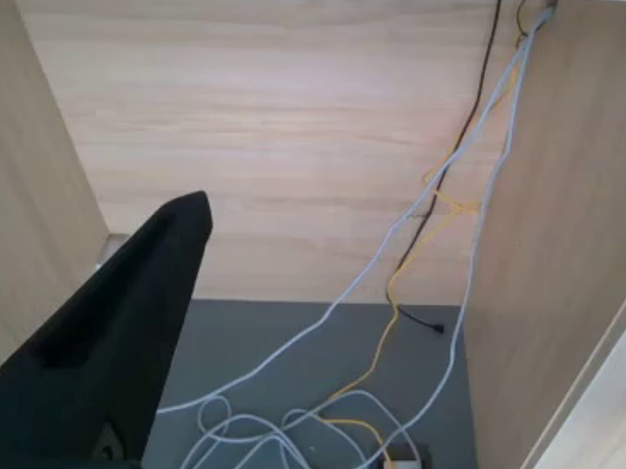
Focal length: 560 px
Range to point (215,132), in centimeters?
~101.9 cm
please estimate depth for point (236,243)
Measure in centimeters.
~121.9 cm
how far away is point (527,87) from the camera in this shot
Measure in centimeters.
~83.5 cm
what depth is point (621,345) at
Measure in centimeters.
~51.4 cm
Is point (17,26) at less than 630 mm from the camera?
no
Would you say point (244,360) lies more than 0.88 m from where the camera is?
yes
